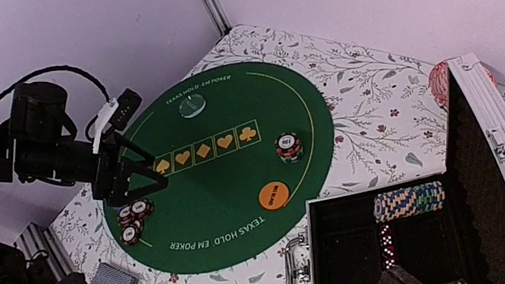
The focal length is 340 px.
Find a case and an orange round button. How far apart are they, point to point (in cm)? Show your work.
Case: pixel (484, 241), depth ~ 29.4 cm
Orange round button: pixel (275, 193), depth ~ 52.7 cm
Gap across the image ~ 21.6 cm
Depth gap = 52.7 - 29.4 = 23.3 cm
Straight-line distance = sqrt(gap across the image**2 + depth gap**2) = sqrt(21.6**2 + 23.3**2) = 31.8 cm
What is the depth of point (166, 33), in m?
0.838
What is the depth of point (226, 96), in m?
0.726
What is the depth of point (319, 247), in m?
0.418
